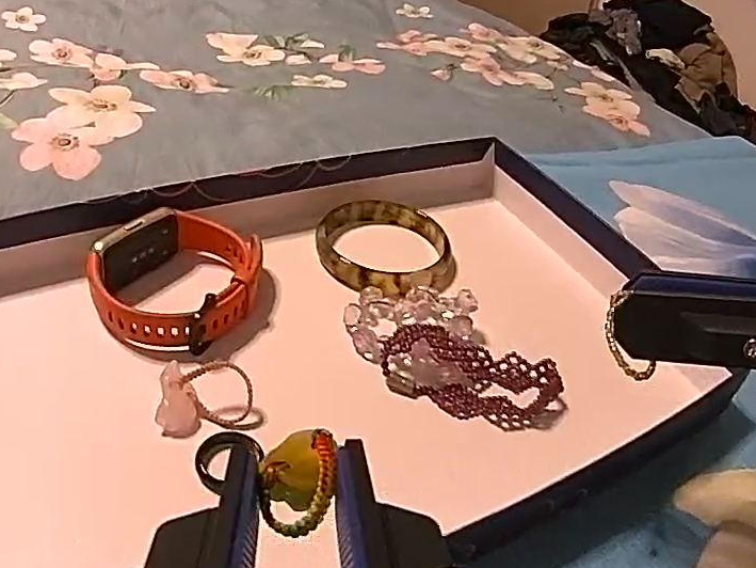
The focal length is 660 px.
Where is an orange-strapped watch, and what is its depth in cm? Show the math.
Location: (153, 239)
Endpoints: (86, 263), (254, 298)
Size in the image = √((254 - 86)² + (298 - 263)²) = 172 px
Physical size ≈ 6.7 cm
Depth = focal length · physical size / size in the image = 660 · 6.7 / 172 = 25.7 cm
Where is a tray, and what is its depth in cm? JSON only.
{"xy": [33, 475], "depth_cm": 19.6}
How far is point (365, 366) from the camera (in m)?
0.245
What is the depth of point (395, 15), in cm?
95.9
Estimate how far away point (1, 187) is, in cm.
42.7
